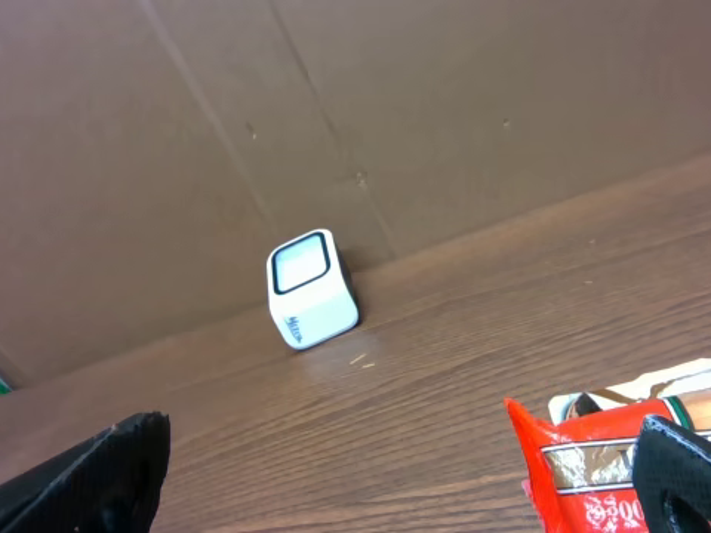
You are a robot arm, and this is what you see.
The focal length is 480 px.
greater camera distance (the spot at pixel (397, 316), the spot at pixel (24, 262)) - The spot at pixel (24, 262)
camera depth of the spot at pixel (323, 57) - 56.7 centimeters
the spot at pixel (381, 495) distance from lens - 32.8 centimeters
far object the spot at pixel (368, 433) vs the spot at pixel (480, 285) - The spot at pixel (480, 285)
